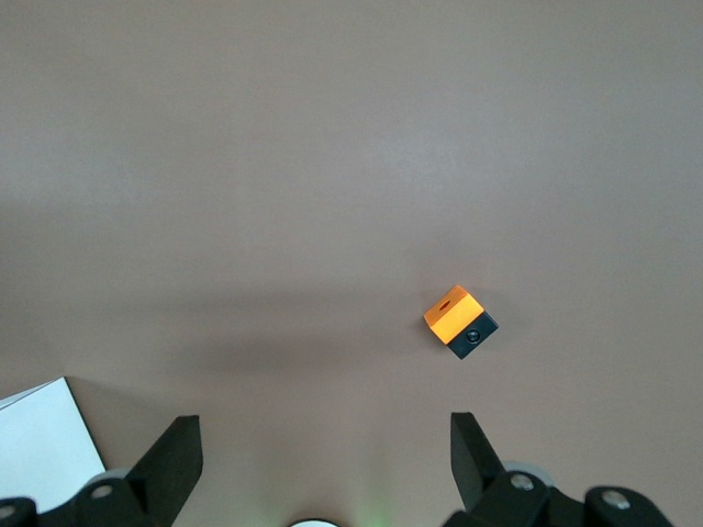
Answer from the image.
[request] Please report the distance between the fingertips and the orange cube near (461, 323). (in mm) Format: JSON
[reply] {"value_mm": 446}
